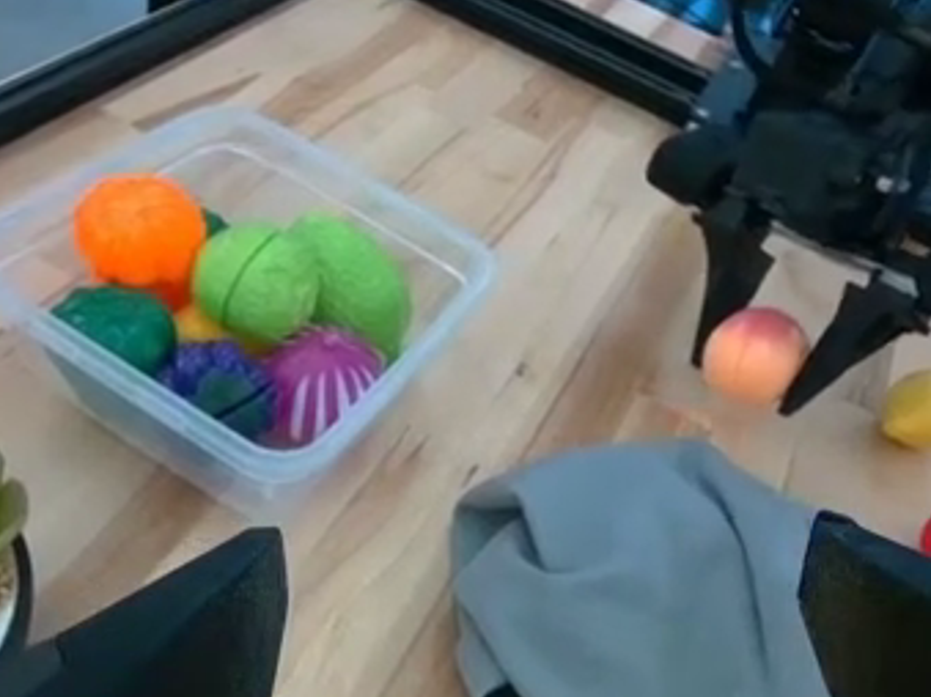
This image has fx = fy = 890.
[request] The ribbed orange toy fruit at <138, 215> must be brought in line with the gripper. Does it move left or right in the image?
[reply] right
[request] Hey, can you tell me whether the gripper is to the left of the lemon? Answer yes or no.
[reply] yes
[request] right or left: to end up in the horizontal centre of the frame, which way does the grey cloth at <641, 670> move?
[reply] left
[request] Moving forward 600mm, would the gripper's fingertips stop short of the ribbed orange toy fruit at <138, 215>? Answer yes or no.
[reply] no
[request] Hey, if I want the gripper to line up with the grey cloth at <641, 670>, should it head down or up in the picture?
[reply] down
[request] which direction in depth does the lemon travel to get to the grey cloth at <641, 670>: farther from the camera or closer to it?
[reply] closer
[request] On screen, is the ribbed orange toy fruit at <138, 215> positioned down or up compared with the grey cloth at <641, 670>?
[reply] up
[request] In the camera image, is the ribbed orange toy fruit at <138, 215> up or down from the lemon?
[reply] up
